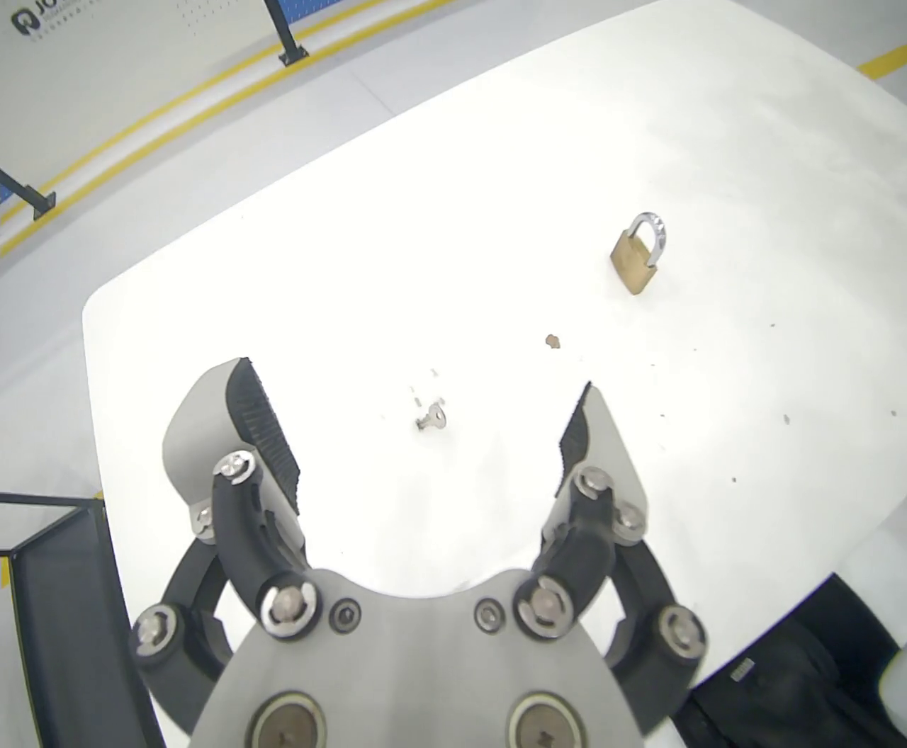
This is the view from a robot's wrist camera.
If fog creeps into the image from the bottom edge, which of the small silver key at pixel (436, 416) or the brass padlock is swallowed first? The small silver key.
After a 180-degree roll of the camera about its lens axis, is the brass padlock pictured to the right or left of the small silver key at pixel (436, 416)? Left.
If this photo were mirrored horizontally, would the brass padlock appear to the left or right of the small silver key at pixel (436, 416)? Left.
